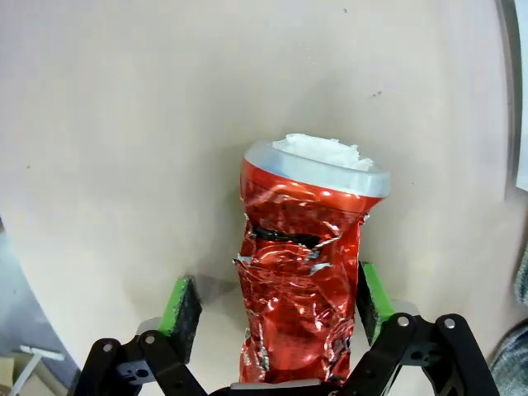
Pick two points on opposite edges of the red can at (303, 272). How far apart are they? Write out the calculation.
True size ≈ 4.4 cm
Edge pixels: (235, 258), (356, 284)
Apparent size = √((356 − 235)² + (284 − 258)²) = 124 px
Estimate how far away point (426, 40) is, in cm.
10.4
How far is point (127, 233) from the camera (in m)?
0.140
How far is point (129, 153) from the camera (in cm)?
12.6
